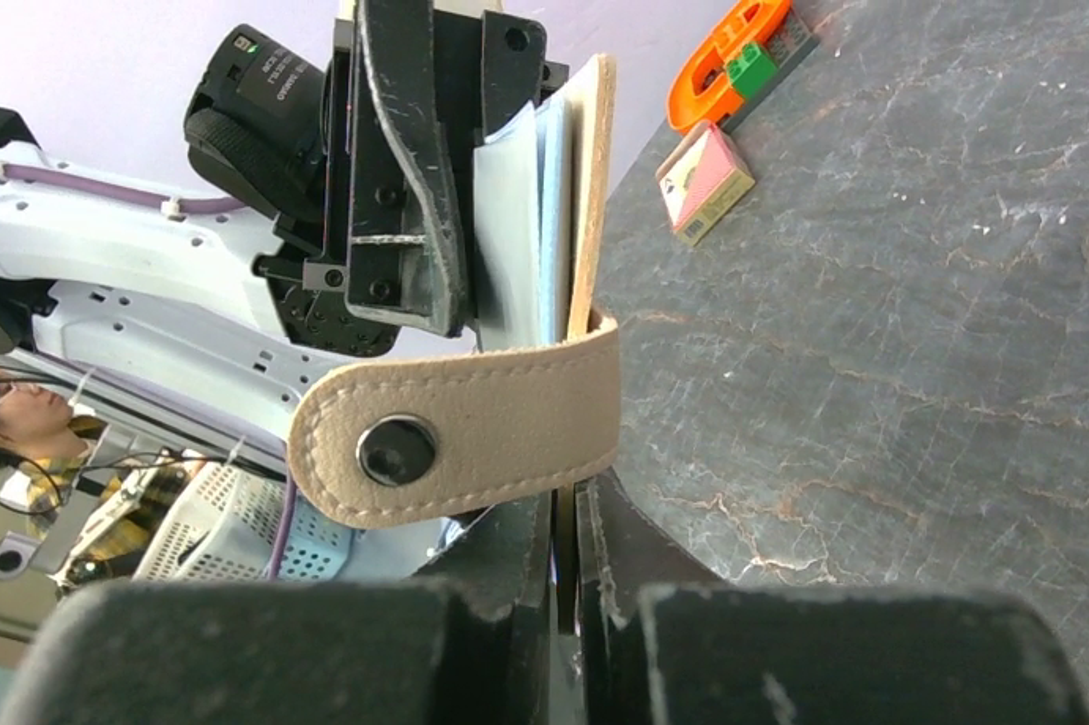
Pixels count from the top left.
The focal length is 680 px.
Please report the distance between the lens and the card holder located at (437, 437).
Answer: I'd estimate 8.8 centimeters.
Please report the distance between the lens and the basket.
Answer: I'd estimate 75.1 centimeters.
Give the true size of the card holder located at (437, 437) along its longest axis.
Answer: Around 4.7 centimeters, longest side.
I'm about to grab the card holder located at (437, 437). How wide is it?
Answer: Close to 2.1 centimeters.
